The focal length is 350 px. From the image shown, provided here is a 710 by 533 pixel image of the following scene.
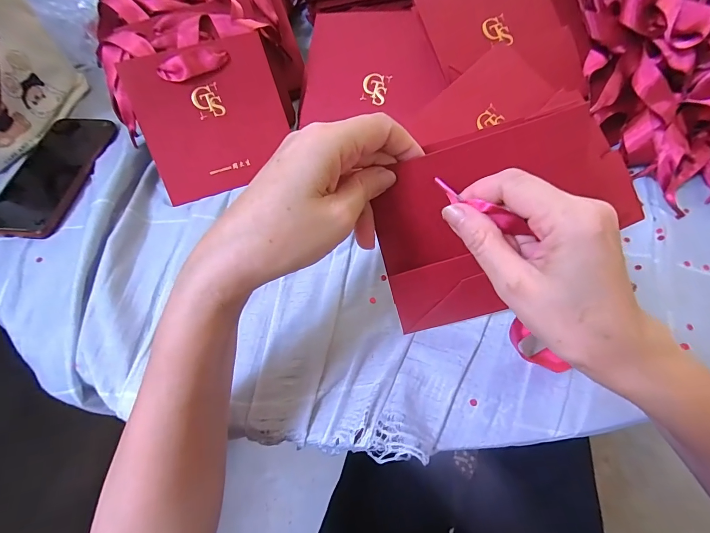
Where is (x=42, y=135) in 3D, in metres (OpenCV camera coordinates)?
(-0.372, -0.155, 0.411)

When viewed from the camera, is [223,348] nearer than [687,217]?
Yes

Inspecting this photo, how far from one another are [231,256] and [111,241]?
23.1 cm

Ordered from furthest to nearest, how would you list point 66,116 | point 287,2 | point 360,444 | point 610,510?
1. point 610,510
2. point 287,2
3. point 66,116
4. point 360,444

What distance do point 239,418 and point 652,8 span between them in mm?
503

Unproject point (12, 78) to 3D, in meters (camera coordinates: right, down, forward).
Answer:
(-0.380, -0.208, 0.383)

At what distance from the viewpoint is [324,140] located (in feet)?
0.525

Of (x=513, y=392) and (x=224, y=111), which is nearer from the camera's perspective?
(x=513, y=392)

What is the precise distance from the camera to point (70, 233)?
34.8cm

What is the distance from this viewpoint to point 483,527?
34.6cm

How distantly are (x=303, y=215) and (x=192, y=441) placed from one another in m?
0.135

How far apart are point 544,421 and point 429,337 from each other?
3.82 inches

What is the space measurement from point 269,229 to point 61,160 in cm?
46.2

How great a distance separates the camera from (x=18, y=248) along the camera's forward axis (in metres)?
0.334

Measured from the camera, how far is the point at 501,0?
335 millimetres

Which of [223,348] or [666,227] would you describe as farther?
[666,227]

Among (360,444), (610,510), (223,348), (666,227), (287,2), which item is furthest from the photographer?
(610,510)

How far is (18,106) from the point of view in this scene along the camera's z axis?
0.394 metres

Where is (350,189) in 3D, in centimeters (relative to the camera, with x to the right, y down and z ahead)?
(-0.3, -4.0, 18.2)

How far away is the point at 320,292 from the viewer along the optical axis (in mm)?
302

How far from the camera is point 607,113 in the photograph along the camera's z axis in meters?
0.346

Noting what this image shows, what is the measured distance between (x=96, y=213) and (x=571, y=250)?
1.247 ft

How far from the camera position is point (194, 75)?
0.338 meters
